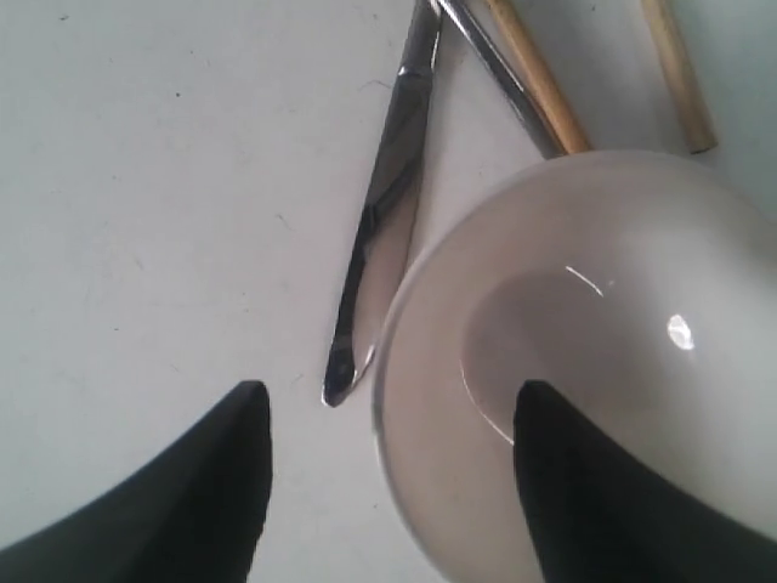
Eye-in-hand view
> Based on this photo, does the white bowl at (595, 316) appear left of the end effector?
No.
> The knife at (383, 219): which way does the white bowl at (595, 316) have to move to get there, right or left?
left
